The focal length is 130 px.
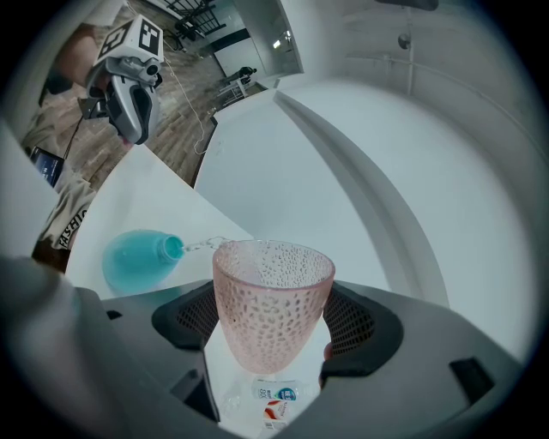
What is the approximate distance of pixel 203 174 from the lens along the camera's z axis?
1.38 meters

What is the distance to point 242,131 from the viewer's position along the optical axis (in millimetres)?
1654

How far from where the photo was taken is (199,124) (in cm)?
180.0

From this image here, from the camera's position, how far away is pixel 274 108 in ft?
5.96

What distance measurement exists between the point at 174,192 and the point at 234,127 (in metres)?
2.23

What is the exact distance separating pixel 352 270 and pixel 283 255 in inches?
22.30

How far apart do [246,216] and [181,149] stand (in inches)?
53.71

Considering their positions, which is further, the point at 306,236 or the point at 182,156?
the point at 182,156

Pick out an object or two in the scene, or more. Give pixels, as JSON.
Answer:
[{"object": "clear plastic bottle", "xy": [273, 390]}, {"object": "dimpled wall", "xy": [272, 291]}]

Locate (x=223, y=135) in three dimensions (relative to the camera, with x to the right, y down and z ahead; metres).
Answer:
(-0.805, -1.380, 1.857)

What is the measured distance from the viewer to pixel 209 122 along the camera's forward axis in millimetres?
2174

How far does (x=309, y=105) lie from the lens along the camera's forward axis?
1.12 metres

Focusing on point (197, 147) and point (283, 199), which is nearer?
point (283, 199)

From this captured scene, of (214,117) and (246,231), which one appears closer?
(246,231)

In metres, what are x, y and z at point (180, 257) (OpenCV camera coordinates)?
(-0.088, 0.038, 0.106)

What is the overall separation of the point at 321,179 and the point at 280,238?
464mm

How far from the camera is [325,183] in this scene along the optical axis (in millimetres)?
768

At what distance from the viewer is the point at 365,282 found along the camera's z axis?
0.46 m
